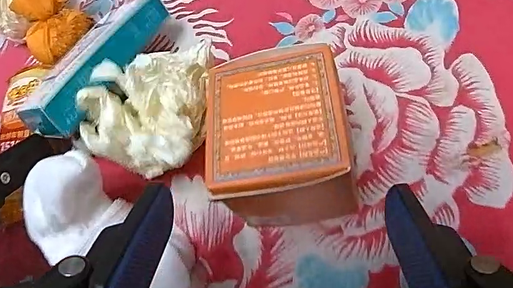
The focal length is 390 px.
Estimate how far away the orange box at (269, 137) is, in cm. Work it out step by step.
Physical size ≈ 4.4 cm
Edges: (206, 145), (347, 128)
Size in the image = √((347 − 206)² + (145 − 128)²) = 142 px
Depth = focal length × physical size / size in the image = 390 × 4.4 / 142 = 12.1 cm
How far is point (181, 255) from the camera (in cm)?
13.4
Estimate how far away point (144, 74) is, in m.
0.155
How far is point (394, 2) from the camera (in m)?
0.195
